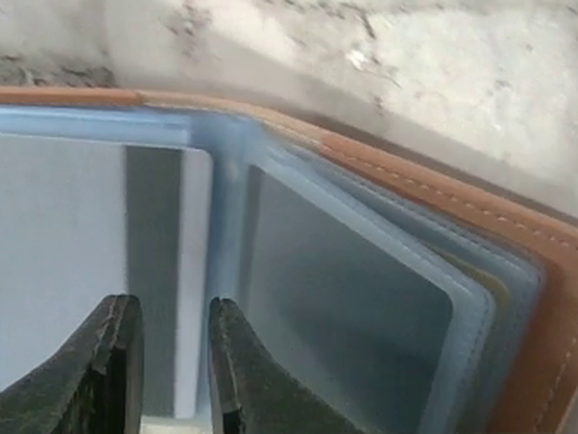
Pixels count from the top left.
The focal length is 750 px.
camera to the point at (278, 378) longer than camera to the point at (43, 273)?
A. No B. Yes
A. No
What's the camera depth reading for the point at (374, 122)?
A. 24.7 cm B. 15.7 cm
B. 15.7 cm
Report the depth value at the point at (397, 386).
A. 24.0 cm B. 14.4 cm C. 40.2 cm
B. 14.4 cm
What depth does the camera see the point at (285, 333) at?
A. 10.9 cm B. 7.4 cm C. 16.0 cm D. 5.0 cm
C. 16.0 cm
